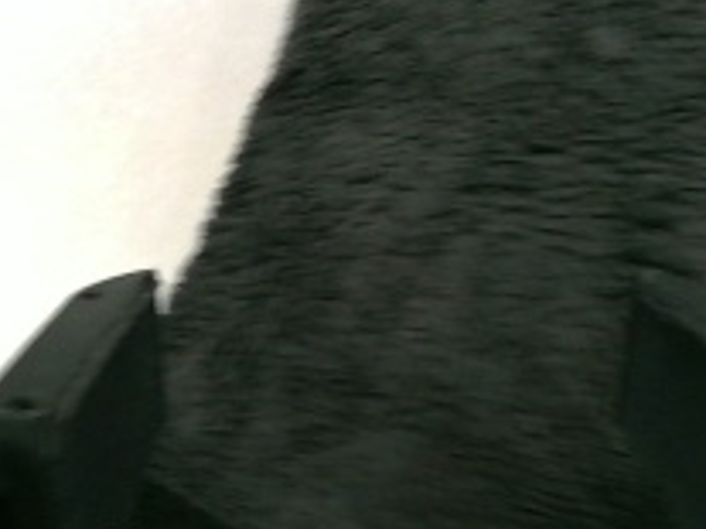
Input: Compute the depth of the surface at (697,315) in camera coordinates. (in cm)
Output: It's 8.5 centimetres away.
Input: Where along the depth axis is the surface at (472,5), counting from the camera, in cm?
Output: I'd say 18.3 centimetres.
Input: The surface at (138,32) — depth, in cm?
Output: About 22.4 centimetres from the camera.
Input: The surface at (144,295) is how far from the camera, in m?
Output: It's about 0.090 metres away.
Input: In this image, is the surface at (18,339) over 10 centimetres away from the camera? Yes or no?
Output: Yes
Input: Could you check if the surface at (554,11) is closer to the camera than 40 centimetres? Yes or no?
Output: Yes
